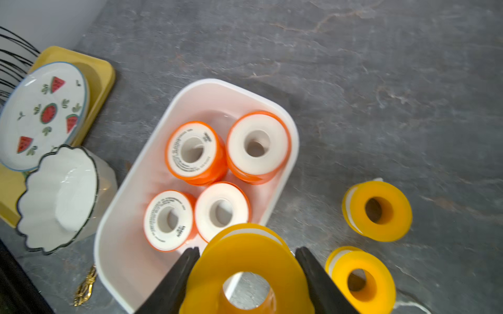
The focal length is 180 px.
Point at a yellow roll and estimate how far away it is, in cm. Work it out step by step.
Location: (390, 228)
Edge pixels: (367, 237), (388, 183)
Size in the image = sqrt((388 - 367)^2 + (237 - 183)^2) = 58 px
True size ≈ 5.8 cm
Distance = focal length * true size / size in the image = 180 * 5.8 / 58 = 18.0 cm
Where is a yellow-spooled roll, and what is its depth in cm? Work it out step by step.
Location: (249, 247)
Edge pixels: (192, 268), (301, 268)
Size in the image = 301 - 192 = 109 px
True size ≈ 4.7 cm
Distance = focal length * true size / size in the image = 180 * 4.7 / 109 = 7.8 cm
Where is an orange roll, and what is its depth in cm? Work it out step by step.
Location: (194, 152)
Edge pixels: (164, 157), (224, 150)
Size in the image = sqrt((224 - 164)^2 + (157 - 150)^2) = 60 px
True size ≈ 7.5 cm
Distance = focal length * true size / size in the image = 180 * 7.5 / 60 = 22.5 cm
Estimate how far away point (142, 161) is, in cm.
21.1
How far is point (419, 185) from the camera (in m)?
0.20
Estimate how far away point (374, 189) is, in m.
0.19
